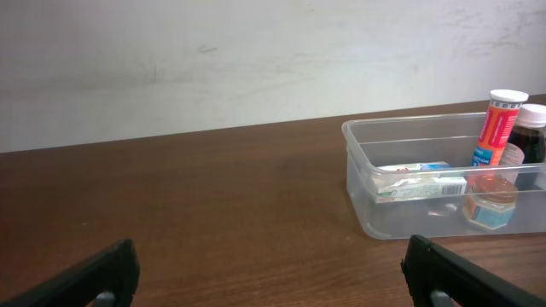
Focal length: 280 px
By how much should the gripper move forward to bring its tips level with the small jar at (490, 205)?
16.6 centimeters.

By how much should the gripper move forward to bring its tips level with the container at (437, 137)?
28.2 centimeters.

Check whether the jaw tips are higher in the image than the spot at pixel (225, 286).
Yep.

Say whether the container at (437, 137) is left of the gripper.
Nope.

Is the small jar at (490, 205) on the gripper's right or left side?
Right.

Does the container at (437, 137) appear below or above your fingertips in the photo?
Above.

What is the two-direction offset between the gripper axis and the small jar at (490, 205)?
Right: 22.9 centimeters / down: 10.4 centimeters.

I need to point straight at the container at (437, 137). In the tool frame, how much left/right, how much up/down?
Right: 22.6 centimeters / down: 7.5 centimeters.

